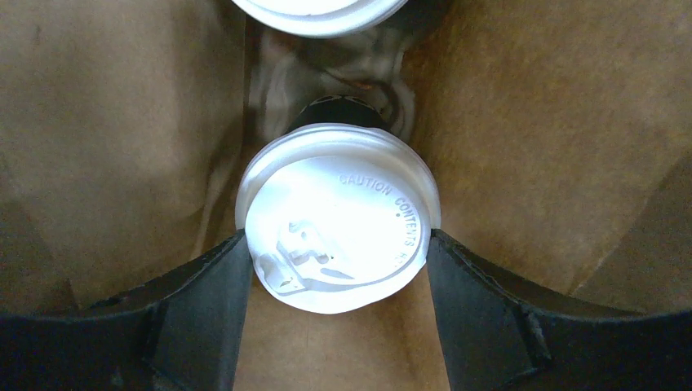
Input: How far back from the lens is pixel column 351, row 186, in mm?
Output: 133 millimetres
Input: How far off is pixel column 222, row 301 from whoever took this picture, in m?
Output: 0.106 metres
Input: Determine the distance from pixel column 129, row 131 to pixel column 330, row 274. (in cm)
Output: 9.4 centimetres
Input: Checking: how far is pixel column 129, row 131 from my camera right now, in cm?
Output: 12.5 centimetres
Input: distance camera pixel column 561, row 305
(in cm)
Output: 7.1 centimetres
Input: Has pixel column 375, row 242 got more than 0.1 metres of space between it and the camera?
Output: yes
